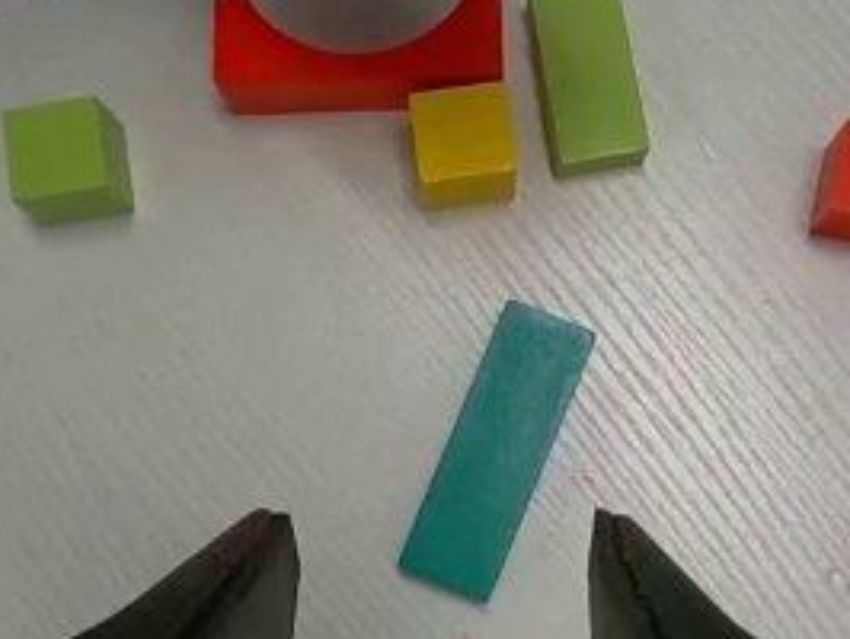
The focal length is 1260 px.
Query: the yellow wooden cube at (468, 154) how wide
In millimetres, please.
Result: About 25 millimetres, judging by the image.
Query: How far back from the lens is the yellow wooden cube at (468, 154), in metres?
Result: 0.319 metres from the camera.
